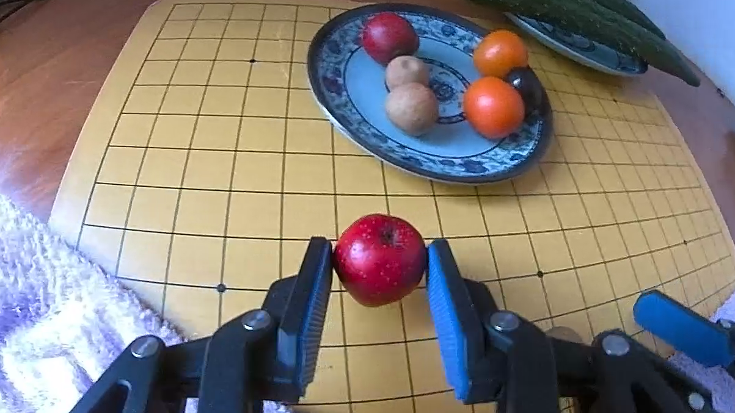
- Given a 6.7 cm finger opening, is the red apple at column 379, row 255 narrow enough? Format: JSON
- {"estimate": true}
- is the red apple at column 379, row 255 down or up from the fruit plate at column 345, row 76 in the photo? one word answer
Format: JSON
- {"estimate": "down"}
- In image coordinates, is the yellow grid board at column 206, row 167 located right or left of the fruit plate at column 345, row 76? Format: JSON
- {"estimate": "left"}
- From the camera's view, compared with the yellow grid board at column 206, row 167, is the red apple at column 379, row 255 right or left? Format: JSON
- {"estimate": "right"}
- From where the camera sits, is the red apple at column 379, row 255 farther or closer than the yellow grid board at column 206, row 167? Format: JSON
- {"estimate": "closer"}
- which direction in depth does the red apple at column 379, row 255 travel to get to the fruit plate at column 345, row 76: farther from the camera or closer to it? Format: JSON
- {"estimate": "farther"}
